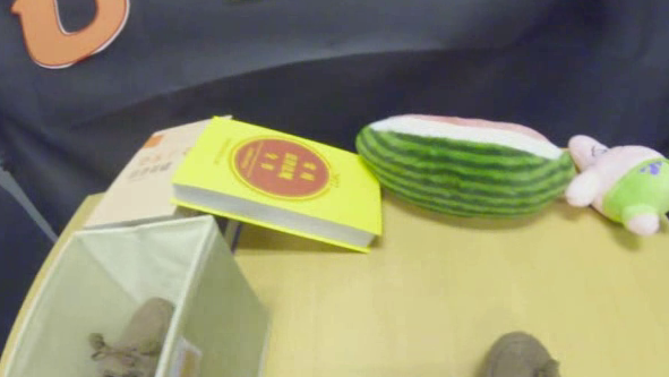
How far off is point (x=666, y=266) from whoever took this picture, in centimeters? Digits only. 37.7
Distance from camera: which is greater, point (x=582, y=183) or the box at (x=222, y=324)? point (x=582, y=183)
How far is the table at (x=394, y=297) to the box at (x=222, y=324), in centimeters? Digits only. 20.2
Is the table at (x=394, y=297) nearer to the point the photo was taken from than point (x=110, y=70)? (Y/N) Y
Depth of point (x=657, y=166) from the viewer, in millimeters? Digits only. 359
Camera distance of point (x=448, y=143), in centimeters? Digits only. 43.4
